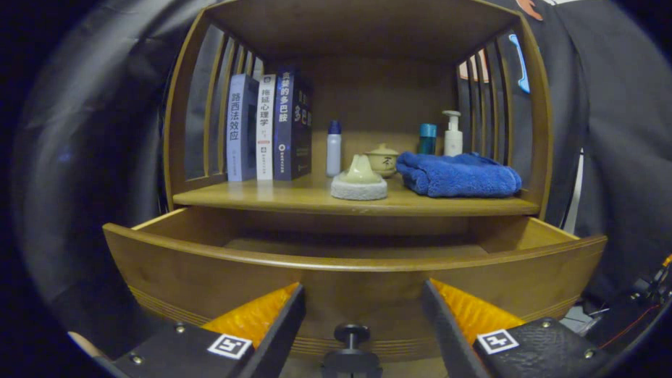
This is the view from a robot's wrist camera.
The photo places the surface at <214, 225> at a depth of 37 cm.
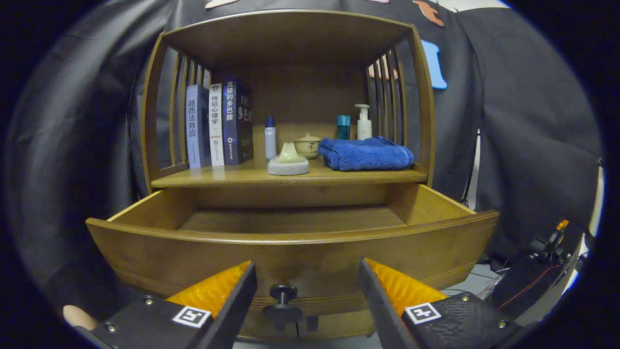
The photo places the blue cap at pixel <270, 122> at a depth of 57 cm.
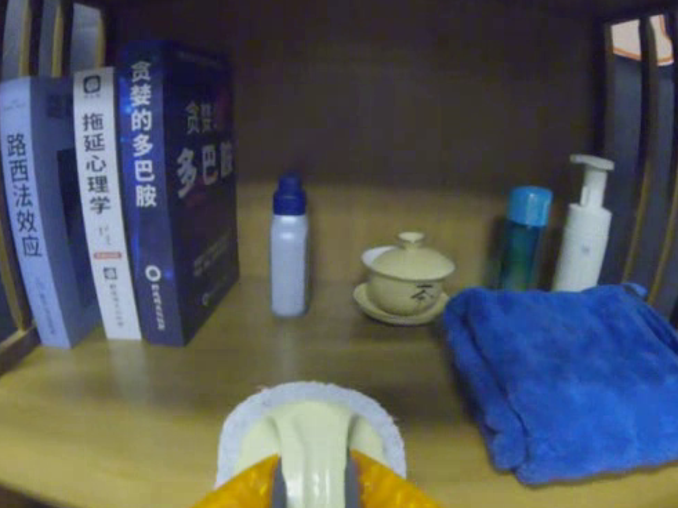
The photo places the saucer at pixel <402, 320> at a depth of 38 cm.
